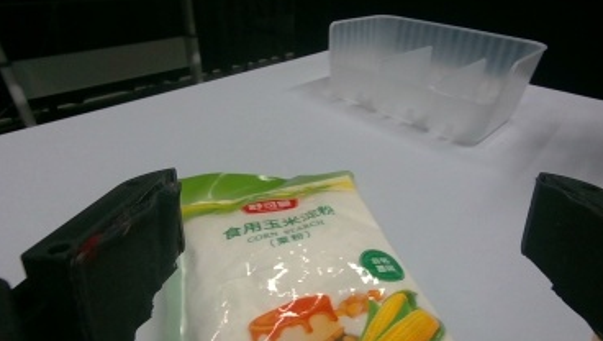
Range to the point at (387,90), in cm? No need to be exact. Approx. 42 centimeters
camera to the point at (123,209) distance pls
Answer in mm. Approx. 70 millimeters
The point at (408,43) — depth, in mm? Approx. 510 millimeters
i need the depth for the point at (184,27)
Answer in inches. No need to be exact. Approx. 70 inches
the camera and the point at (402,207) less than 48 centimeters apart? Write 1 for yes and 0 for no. 1
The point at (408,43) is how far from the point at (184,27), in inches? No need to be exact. Approx. 61 inches
